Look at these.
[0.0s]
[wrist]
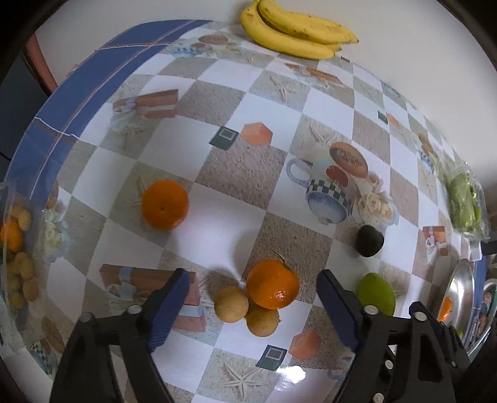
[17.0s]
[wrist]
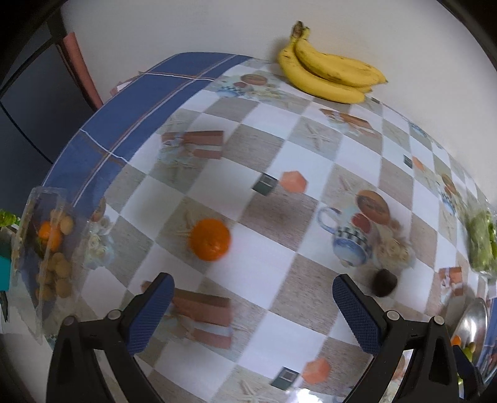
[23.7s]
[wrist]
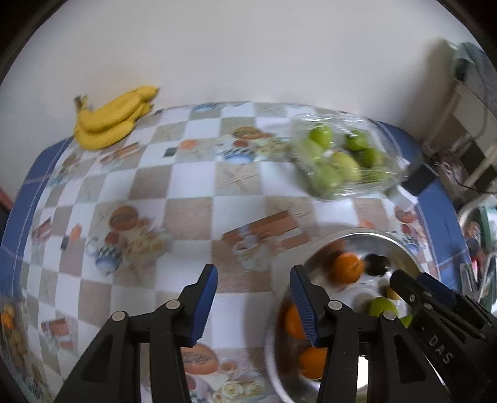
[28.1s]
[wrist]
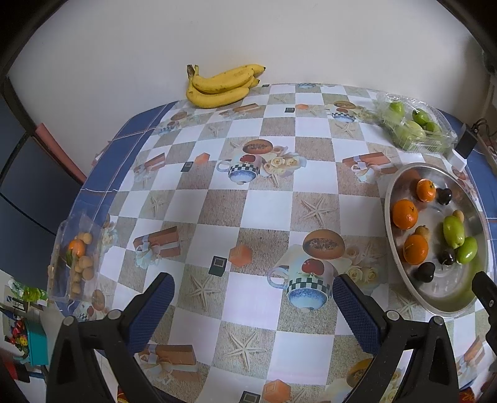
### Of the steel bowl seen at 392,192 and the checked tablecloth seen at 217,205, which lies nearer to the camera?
steel bowl

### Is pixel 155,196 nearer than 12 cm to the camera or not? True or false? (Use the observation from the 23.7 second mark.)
False.

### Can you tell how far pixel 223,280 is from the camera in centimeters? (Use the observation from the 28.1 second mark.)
22.4

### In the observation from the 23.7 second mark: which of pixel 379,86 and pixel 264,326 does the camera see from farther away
pixel 379,86

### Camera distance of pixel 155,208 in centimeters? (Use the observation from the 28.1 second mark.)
30.5

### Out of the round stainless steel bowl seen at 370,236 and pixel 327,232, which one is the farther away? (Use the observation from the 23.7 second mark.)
pixel 327,232

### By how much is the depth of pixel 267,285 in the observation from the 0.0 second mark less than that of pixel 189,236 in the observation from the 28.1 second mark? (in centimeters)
14.9

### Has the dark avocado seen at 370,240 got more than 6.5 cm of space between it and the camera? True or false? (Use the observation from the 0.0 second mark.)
True.

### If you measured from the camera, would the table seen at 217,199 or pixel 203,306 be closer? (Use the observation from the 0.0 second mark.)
pixel 203,306

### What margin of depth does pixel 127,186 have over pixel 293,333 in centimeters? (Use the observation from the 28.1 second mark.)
17.7

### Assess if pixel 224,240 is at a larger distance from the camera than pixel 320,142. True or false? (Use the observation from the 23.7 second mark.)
False.

